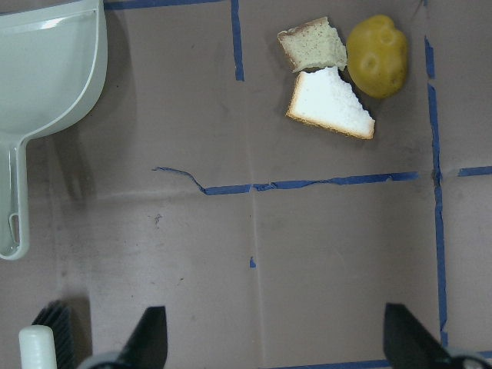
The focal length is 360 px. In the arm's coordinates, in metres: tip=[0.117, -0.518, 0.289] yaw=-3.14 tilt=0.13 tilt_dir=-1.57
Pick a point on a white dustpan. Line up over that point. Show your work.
White dustpan: at (54, 48)
Spot straight below the gripper: (258, 235)
Offset right in the picture ≈ -0.249 m
Offset up in the picture ≈ 0.237 m
Picture right, in the arm's axes = (cos(yaw), sin(yaw)) = (cos(-3.14), sin(-3.14)) = (-1.000, -0.002)
Picture up, in the arm's axes = (-sin(yaw), cos(yaw)) = (0.002, -1.000)
Move = offset right × picture right + offset up × picture up = -0.249 × (-1.000, -0.002) + 0.237 × (0.002, -1.000) = (0.249, -0.237) m
New position = tip + move = (0.117, -0.518) + (0.249, -0.237) = (0.366, -0.755) m
Length of the move = √(0.249² + (-0.237)²) = 0.344 m
Lined up before moving (within 0.02 m)? 0.344 ≥ 0.02, so no
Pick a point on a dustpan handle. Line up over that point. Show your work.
Dustpan handle: at (14, 234)
Spot straight below the gripper: (258, 235)
Offset right in the picture ≈ -0.259 m
Offset up in the picture ≈ 0.014 m
Picture right, in the arm's axes = (cos(yaw), sin(yaw)) = (cos(-3.14), sin(-3.14)) = (-1.000, -0.002)
Picture up, in the arm's axes = (-sin(yaw), cos(yaw)) = (0.002, -1.000)
Move = offset right × picture right + offset up × picture up = -0.259 × (-1.000, -0.002) + 0.014 × (0.002, -1.000) = (0.259, -0.013) m
New position = tip + move = (0.117, -0.518) + (0.259, -0.013) = (0.376, -0.531) m
Length of the move = √(0.259² + (-0.013)²) = 0.259 m
Lined up before moving (within 0.02 m)? 0.259 ≥ 0.02, so no
